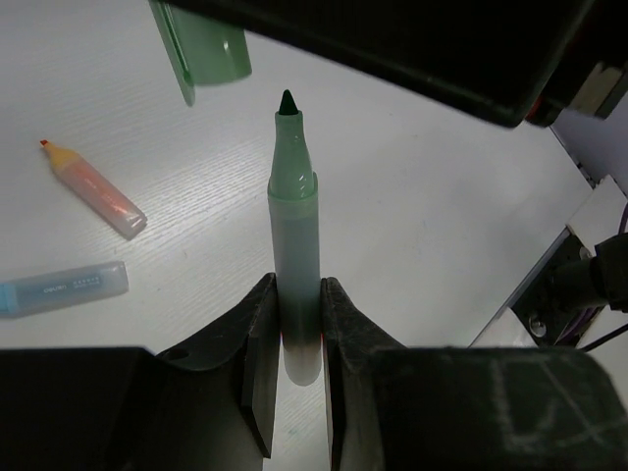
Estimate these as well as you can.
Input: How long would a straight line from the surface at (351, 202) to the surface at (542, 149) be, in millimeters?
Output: I get 394 millimeters.
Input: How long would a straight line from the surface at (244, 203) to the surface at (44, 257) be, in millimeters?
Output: I get 169 millimeters.
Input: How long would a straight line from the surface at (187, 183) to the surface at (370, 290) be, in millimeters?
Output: I get 211 millimeters.
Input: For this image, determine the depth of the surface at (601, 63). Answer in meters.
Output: Approximately 0.066 meters.
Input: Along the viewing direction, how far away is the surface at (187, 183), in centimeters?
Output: 35.5 centimeters or so.
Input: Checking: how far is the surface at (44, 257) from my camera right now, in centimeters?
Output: Around 29.1 centimeters.
